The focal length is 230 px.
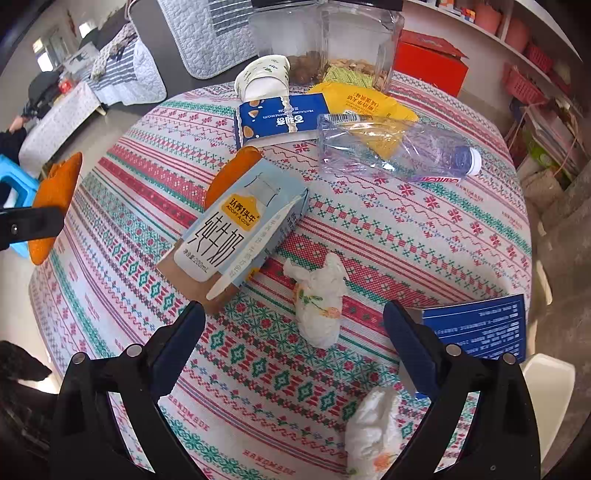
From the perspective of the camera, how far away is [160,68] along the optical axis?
38.4 cm

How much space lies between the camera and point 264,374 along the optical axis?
13.6 cm

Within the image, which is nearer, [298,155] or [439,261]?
[439,261]

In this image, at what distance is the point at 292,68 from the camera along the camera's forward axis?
0.839ft

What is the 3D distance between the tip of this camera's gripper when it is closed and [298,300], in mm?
7

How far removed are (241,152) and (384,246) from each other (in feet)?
0.480

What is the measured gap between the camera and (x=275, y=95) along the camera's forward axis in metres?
0.214

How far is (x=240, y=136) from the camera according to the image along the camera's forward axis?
0.708 ft

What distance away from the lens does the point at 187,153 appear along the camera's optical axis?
226mm

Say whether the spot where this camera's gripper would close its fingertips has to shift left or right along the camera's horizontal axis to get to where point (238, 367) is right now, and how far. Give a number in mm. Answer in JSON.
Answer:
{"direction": "left", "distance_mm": 41}

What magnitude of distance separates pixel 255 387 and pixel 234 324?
48 mm

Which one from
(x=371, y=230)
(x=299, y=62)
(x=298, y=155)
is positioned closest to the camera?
(x=371, y=230)

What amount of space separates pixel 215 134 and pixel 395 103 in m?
0.209

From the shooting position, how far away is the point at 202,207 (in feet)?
0.639

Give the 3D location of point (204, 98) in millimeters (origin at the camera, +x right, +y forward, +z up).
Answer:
(-142, 283, 222)

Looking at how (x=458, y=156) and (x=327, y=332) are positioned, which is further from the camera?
(x=458, y=156)

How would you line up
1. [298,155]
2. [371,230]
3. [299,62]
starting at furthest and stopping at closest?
[299,62]
[298,155]
[371,230]

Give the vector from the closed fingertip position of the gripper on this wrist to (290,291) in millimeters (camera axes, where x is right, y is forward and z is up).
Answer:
(-5, 31, 1)

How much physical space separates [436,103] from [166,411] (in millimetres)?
495

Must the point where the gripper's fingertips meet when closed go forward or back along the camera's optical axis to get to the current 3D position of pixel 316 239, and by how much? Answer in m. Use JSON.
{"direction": "forward", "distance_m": 0.048}

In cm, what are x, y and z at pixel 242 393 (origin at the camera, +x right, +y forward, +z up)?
(-3.7, 12.9, -10.5)

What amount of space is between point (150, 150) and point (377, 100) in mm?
289

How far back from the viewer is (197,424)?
116mm

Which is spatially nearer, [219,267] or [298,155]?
[219,267]

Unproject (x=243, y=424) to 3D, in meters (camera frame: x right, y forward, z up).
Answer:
(-0.037, 0.118, -0.129)

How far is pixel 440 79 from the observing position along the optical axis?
0.463 metres

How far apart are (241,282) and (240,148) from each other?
5.68 inches
